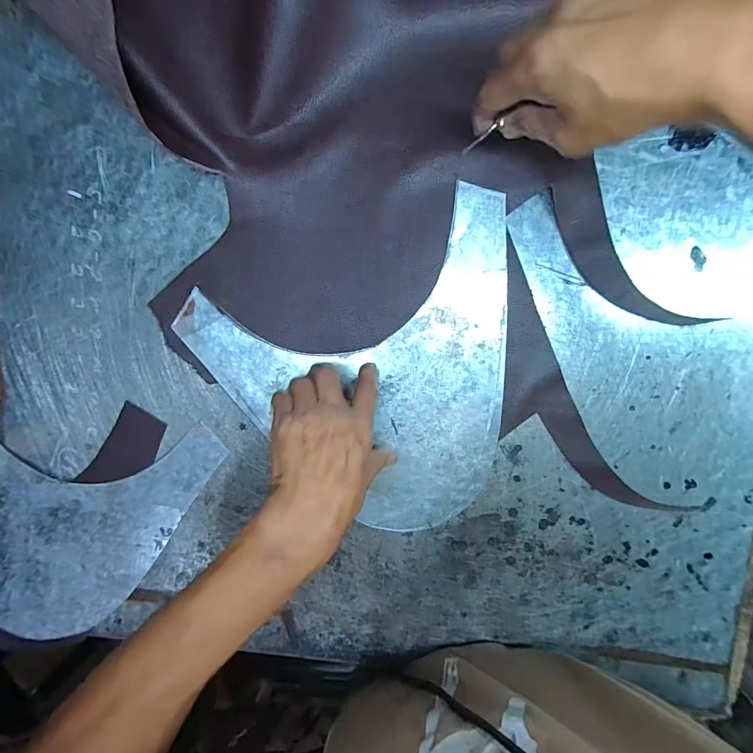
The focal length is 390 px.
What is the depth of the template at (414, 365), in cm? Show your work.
Opposite edges: (457, 182), (457, 514)
Physical size: about 31.8 cm
Size in pixels = 514 - 182 = 332 px
Distance = focal length * physical size / size in pixels = 390 * 31.8 / 332 = 37.4 cm
